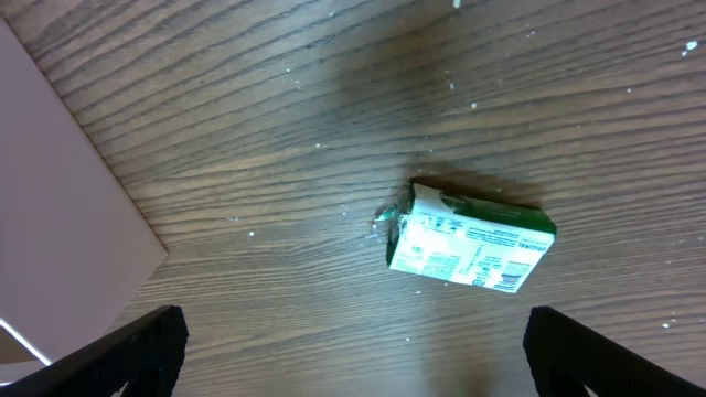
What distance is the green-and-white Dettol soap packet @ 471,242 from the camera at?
20.8 cm.
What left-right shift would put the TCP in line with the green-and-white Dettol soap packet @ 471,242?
It's 7.0 cm right.
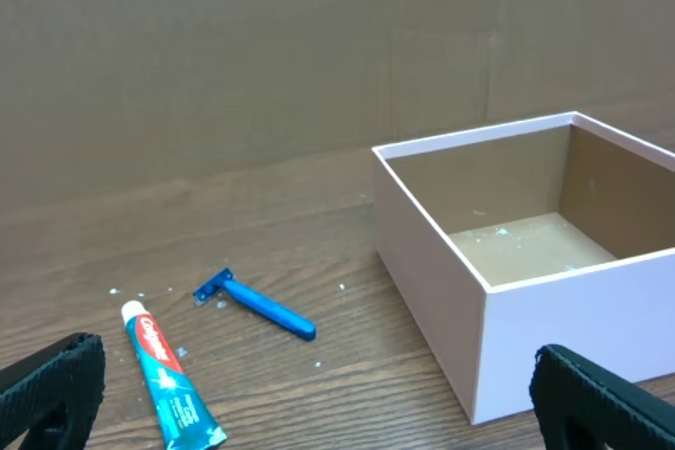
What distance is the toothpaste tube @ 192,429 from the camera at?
26.6 cm.
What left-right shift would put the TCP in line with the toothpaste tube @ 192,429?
It's 7.3 cm left.
